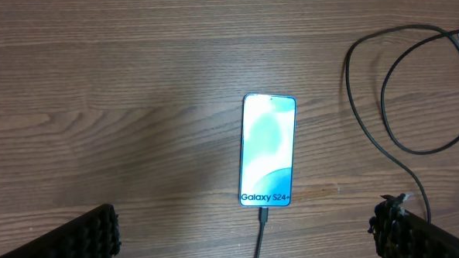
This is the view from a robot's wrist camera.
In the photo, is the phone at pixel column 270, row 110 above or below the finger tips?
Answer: above
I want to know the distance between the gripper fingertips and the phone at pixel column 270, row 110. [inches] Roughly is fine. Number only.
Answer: 11
